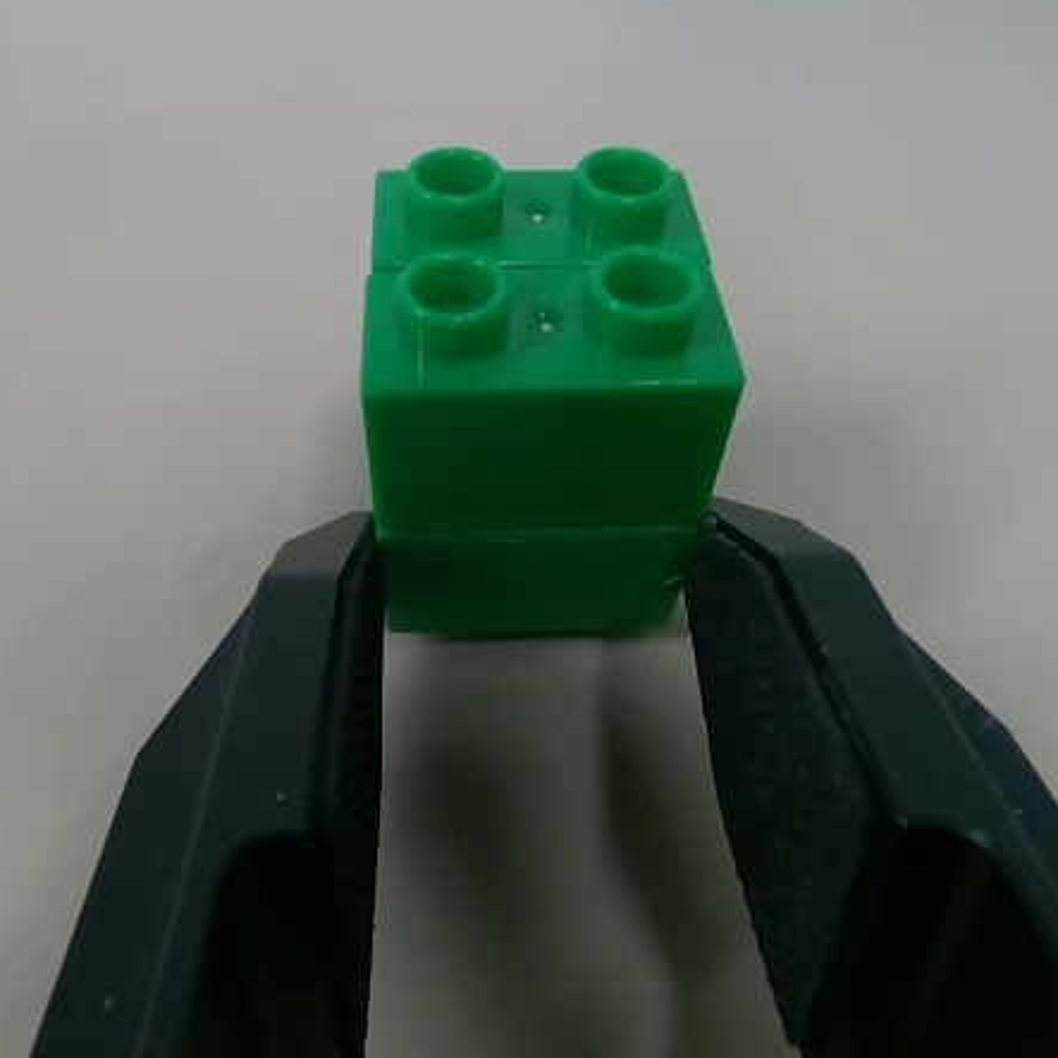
Operator: With the gripper opened to 14 mm, will the green cube fit between the fingers?
Robot: No.
Operator: Next: overall length of the green cube. Roughly is fine.
Robot: 51 mm.
Operator: Give me the range from the camera to the green cube. Roughly is fine.
Robot: 80 mm.
